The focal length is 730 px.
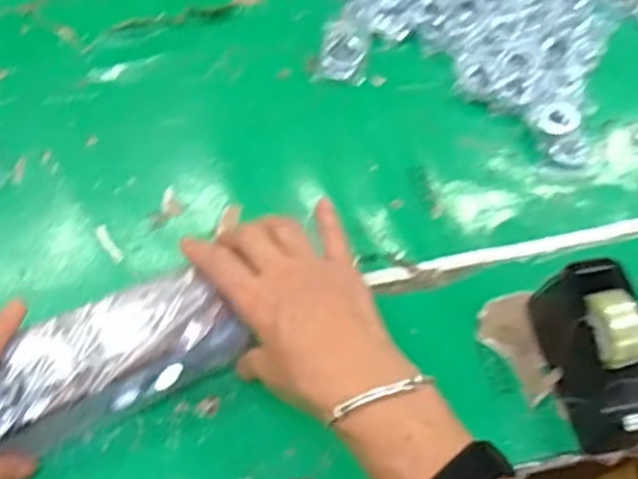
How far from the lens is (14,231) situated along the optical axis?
539mm

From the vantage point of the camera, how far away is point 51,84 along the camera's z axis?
1.984 ft

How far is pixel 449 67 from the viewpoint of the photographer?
63.6cm

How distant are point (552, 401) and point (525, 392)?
0.059ft

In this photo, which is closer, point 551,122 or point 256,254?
point 256,254

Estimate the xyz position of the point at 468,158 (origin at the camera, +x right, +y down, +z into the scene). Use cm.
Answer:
(11.8, -6.3, 59.0)

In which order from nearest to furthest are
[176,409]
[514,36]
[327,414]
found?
[327,414], [176,409], [514,36]

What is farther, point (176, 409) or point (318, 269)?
point (176, 409)

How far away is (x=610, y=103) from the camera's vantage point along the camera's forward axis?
61.6 cm

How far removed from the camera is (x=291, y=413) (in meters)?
0.484

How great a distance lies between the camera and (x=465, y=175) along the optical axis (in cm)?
57.9

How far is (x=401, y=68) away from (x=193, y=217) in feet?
0.726

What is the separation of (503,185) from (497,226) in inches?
1.41

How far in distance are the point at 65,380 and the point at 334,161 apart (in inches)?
10.56

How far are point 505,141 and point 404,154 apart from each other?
0.081 m

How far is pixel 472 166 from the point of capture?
58.4 cm

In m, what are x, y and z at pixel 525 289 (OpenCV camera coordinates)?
(0.148, 0.036, 0.531)

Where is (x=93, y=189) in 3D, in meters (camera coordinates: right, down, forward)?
(-0.174, -0.038, 0.557)

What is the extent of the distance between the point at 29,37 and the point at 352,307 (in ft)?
1.319

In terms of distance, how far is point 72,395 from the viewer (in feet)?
1.426

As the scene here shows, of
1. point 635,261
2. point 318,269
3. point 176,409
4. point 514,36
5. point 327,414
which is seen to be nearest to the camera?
point 327,414

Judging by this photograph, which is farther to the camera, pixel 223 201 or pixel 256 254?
pixel 223 201

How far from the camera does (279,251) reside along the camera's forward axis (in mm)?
448
